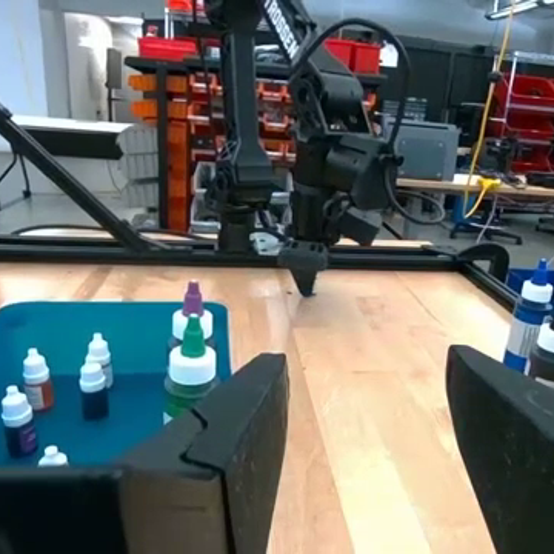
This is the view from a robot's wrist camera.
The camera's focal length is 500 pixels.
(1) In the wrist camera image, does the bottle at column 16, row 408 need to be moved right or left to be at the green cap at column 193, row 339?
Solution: Right.
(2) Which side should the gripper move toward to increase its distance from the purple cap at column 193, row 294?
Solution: Right.
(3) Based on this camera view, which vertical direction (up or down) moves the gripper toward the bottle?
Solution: Down.
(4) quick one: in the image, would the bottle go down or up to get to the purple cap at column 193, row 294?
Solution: Up.
